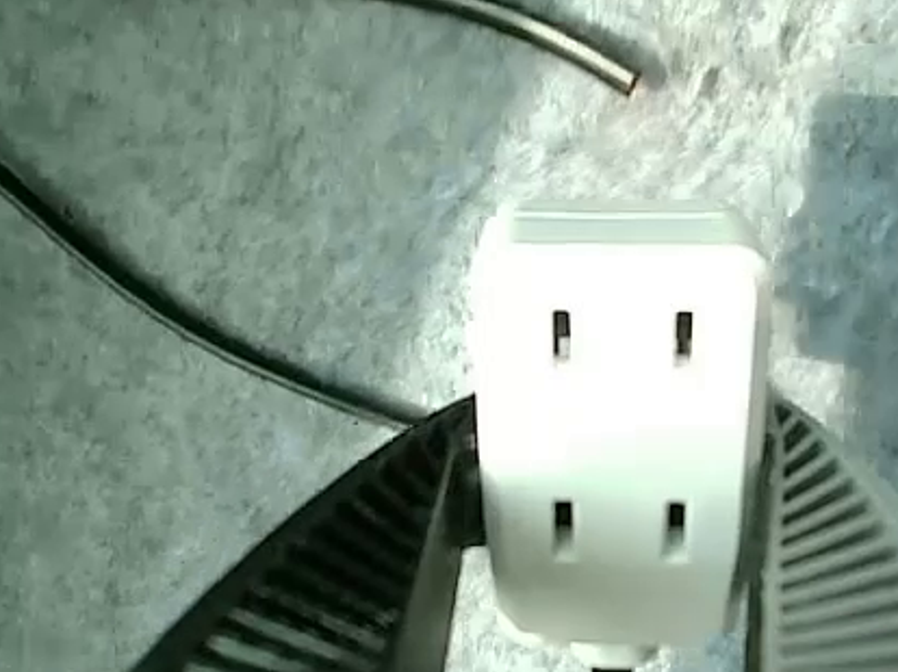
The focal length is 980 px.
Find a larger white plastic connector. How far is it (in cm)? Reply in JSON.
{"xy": [621, 317], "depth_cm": 10.7}
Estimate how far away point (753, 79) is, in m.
0.173
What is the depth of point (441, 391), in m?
0.199
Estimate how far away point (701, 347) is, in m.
0.108
